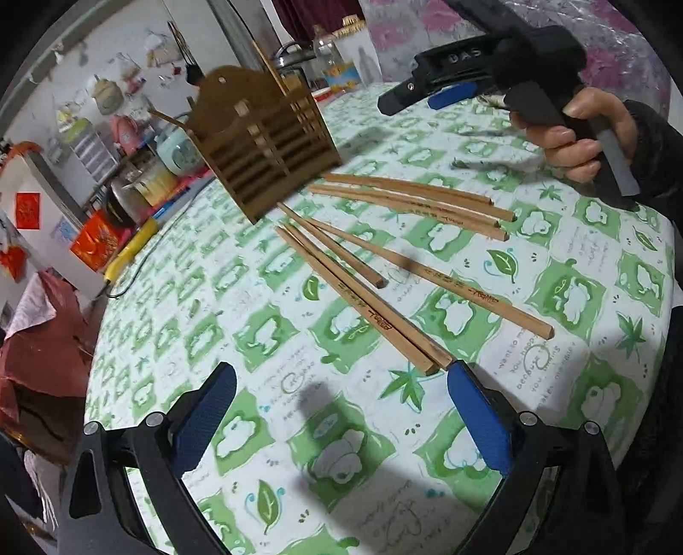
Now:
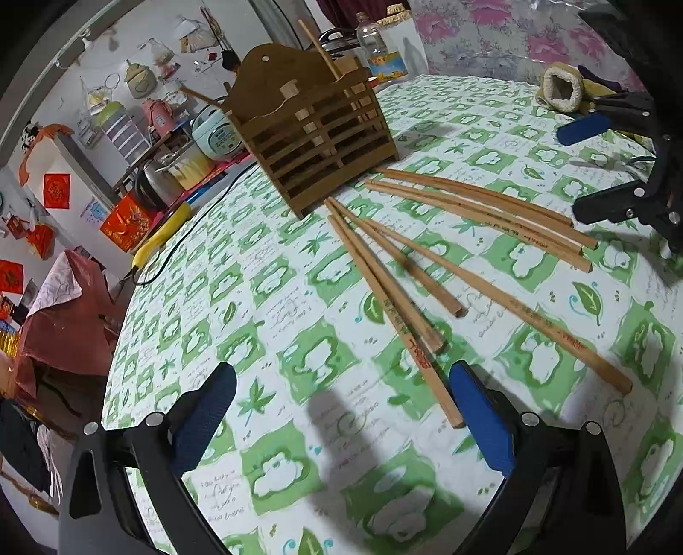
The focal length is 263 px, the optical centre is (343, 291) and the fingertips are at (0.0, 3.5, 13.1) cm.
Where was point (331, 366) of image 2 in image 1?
[276, 338]
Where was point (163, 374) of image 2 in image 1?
[138, 370]
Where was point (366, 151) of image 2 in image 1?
[310, 159]
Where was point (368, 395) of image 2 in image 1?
[305, 357]
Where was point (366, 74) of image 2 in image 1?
[310, 89]
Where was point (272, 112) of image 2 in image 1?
[228, 128]
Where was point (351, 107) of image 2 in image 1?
[297, 120]
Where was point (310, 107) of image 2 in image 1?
[260, 123]
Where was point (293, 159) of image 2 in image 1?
[246, 170]
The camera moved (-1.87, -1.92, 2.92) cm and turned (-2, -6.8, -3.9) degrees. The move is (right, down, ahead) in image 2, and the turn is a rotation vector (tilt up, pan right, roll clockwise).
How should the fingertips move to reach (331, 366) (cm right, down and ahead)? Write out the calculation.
Same point in image 1: (276, 338)
Lens distortion: small
Without the rotation = (276, 338) rotated by (2, 6.8, 3.9) degrees = (306, 324)
Parallax in y = 324 - 366 = -42 px
Pixels from centre = 324 - 291 = 33 px
Depth = (focal length · move down - pixels from centre · move ahead) / parallax = (263 · (-1.92) - 33 · 2.92) / (-42) = (-504.96 - 96.36) / (-42) = -601.32 / (-42) = 14.3 cm
Right of the camera = (x - centre x) · depth / focal length = (331 - 343) · 14.3 / 263 = -0.7 cm
Down from the camera = (y - centre y) · depth / focal length = (366 - 291) · 14.3 / 263 = 4.1 cm
Offset = (right, down, depth) - fingertips = (-0.7, 4.1, 14.3) - (0.0, 3.5, 13.1) = (-0.7, 0.6, 1.2) cm
Between the fingers? maybe
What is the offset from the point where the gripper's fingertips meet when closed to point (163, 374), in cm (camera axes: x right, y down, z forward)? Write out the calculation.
Same point in image 1: (138, 370)
Lens distortion: noticeable, but triangulation still works here
Without the rotation = (138, 370) rotated by (2, 6.8, 3.9) degrees = (182, 342)
Parallax in y = 342 - 374 = -32 px
Pixels from centre = 342 - 291 = 51 px
Depth = (focal length · move down - pixels from centre · move ahead) / parallax = (263 · (-1.92) - 51 · 2.92) / (-32) = (-504.96 - 148.92) / (-32) = -653.88 / (-32) = 20.4 cm
Right of the camera ≈ -17.6 cm
Down from the camera ≈ 8.1 cm
Offset = (right, down, depth) - fingertips = (-17.6, 8.1, 20.4) - (0.0, 3.5, 13.1) = (-17.6, 4.6, 7.3) cm
Between the fingers? no
